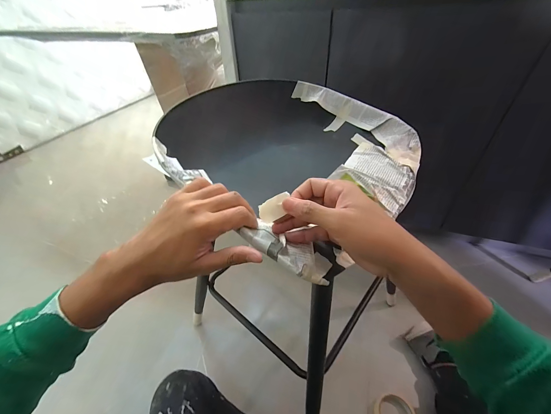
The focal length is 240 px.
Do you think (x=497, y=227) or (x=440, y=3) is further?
(x=497, y=227)

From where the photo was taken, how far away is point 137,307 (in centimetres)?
75.8

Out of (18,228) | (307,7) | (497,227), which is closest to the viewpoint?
(307,7)

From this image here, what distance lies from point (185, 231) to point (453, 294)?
0.25 meters

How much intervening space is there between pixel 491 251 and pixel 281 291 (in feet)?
2.79

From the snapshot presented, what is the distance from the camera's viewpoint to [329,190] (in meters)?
0.27

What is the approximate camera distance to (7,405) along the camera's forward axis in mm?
230

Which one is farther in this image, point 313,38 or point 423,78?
point 423,78

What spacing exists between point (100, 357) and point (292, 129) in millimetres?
805

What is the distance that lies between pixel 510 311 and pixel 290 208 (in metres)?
1.20

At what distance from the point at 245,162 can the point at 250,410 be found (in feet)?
2.07

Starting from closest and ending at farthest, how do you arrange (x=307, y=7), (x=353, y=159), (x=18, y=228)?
(x=353, y=159) < (x=307, y=7) < (x=18, y=228)

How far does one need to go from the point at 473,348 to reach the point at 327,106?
49.6cm

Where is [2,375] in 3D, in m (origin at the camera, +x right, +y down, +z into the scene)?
(-0.252, 0.156, 0.224)

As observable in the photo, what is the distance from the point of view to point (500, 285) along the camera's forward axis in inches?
37.84

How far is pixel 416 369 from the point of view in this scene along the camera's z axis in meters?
0.67

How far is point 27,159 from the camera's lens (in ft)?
6.12

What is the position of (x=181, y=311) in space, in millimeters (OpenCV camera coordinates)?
(-316, 352, 820)

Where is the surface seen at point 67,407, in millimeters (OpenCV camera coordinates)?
(-527, 508, 615)

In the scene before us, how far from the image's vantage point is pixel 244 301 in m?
1.02

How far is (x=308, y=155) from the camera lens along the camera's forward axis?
20.51 inches

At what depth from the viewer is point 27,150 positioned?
1853mm
